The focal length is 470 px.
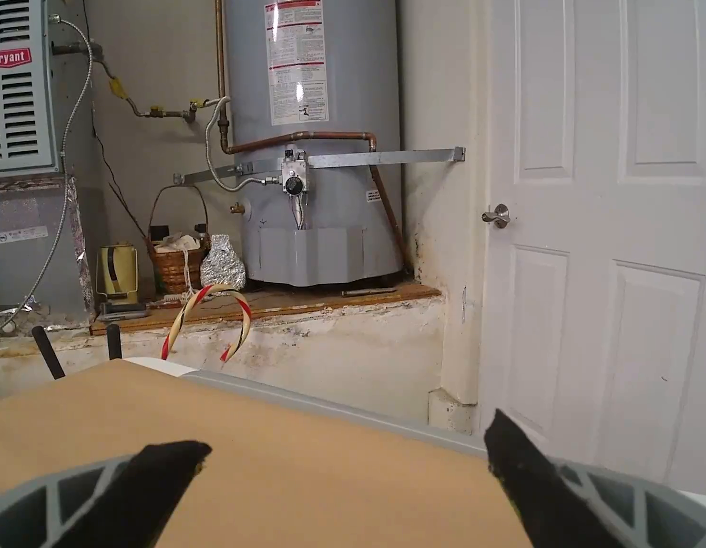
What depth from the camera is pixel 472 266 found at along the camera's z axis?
1496mm

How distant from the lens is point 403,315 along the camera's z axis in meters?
1.57

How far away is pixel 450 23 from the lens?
1.47 meters

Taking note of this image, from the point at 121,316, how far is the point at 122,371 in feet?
3.19

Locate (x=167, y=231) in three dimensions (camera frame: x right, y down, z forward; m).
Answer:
(-0.698, -0.172, 1.725)

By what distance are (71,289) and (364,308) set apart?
2.985ft

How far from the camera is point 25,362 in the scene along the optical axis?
3.682ft

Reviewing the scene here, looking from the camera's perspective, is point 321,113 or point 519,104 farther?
point 321,113

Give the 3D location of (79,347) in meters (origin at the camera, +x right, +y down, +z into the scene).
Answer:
(-0.737, 0.186, 1.174)

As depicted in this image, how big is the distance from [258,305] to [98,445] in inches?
44.81

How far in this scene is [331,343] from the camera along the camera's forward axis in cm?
147.6

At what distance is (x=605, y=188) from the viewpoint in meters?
1.02

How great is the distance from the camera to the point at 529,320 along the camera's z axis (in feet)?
4.20

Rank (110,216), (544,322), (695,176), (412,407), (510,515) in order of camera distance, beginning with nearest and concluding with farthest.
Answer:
(510,515), (695,176), (544,322), (412,407), (110,216)

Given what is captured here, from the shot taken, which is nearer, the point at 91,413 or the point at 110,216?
the point at 91,413

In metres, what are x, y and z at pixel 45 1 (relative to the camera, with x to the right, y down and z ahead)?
(-0.793, -0.723, 1.089)

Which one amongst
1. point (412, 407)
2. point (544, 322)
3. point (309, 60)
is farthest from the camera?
point (412, 407)

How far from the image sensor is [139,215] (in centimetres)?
183.6

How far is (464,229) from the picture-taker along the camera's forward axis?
1.52 meters

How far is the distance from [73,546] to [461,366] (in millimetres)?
1582

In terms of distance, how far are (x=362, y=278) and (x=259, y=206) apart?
45.1 centimetres

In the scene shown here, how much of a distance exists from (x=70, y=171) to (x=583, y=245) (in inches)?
55.27

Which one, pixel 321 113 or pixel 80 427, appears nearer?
pixel 80 427
